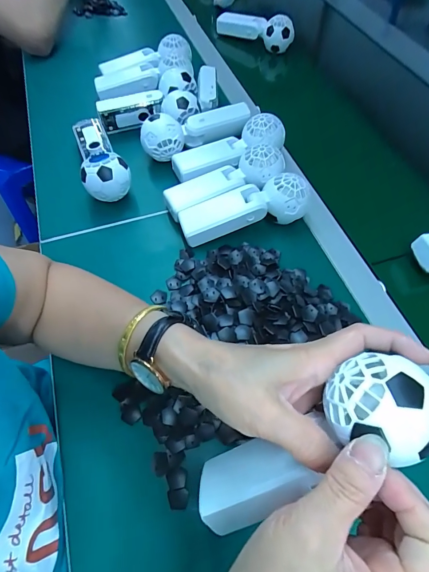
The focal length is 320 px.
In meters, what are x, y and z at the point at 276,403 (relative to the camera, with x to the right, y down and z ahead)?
(0.035, 0.066, 0.178)

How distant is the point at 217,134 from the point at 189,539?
49.3 cm

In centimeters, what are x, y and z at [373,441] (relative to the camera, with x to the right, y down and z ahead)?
(8.2, 8.0, 16.3)

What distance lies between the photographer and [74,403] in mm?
303

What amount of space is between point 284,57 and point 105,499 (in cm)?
83.8

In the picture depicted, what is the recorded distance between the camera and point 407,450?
16.4 cm

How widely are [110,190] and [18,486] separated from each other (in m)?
0.333

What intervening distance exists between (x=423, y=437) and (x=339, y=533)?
2.49 inches

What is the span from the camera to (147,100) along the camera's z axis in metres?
0.502

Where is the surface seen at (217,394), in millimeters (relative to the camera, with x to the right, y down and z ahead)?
(2, 64, 186)

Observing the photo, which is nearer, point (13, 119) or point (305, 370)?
point (305, 370)

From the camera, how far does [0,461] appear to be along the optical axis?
190 mm

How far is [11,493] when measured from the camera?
7.61 inches

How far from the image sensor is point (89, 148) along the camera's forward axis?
0.468m

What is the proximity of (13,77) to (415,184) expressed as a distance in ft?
3.359

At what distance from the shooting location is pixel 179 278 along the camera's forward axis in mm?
389

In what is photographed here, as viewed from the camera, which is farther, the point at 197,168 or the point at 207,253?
the point at 197,168

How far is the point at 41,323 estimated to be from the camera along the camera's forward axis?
0.262 meters

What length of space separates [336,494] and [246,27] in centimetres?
86.3

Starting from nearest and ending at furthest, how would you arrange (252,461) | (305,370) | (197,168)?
(305,370), (252,461), (197,168)

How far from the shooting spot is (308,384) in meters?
0.189

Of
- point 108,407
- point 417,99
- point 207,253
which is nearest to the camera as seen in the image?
point 108,407

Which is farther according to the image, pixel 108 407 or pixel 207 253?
pixel 207 253
